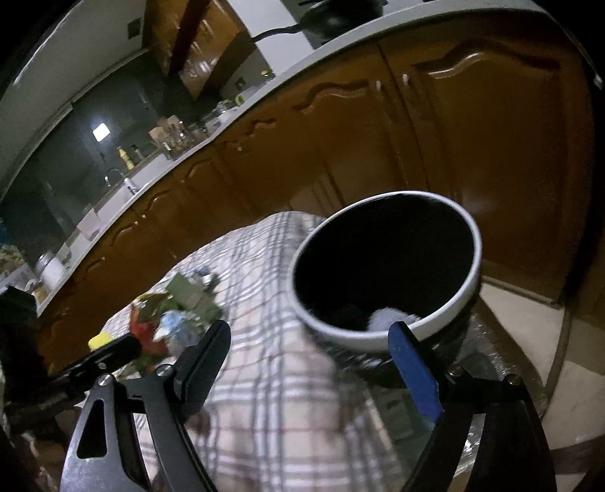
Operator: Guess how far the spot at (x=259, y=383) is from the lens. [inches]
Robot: 7.3
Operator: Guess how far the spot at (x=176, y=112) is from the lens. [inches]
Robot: 63.4
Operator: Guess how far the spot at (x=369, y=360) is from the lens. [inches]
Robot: 6.5
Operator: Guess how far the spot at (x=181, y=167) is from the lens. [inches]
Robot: 51.3
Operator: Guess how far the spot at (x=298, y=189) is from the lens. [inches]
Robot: 41.9
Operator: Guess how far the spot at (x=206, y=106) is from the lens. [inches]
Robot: 68.6
